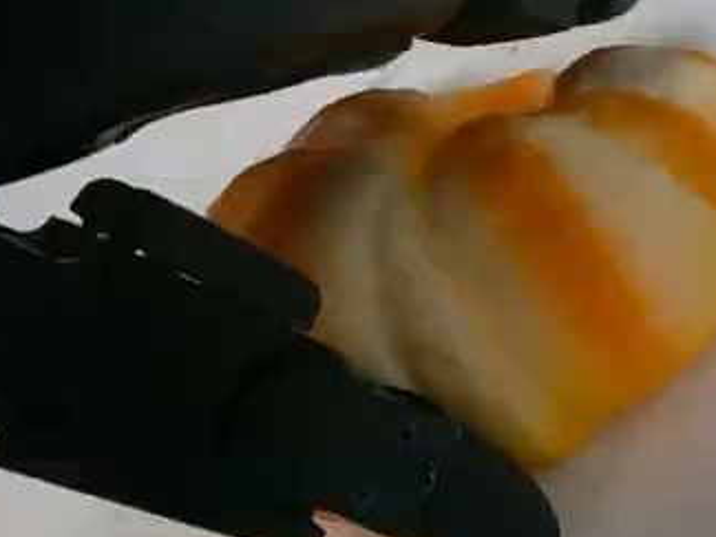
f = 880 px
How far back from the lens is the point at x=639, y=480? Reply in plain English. The depth of the point at x=639, y=480 is 4.7 inches.
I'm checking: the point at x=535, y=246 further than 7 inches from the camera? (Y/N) N
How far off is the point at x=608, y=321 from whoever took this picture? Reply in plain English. In camera coordinates, the point at x=608, y=321 has a depth of 4.8 inches.
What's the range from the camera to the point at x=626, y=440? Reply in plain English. Relative to the camera, the point at x=626, y=440 sits at a depth of 4.9 inches.
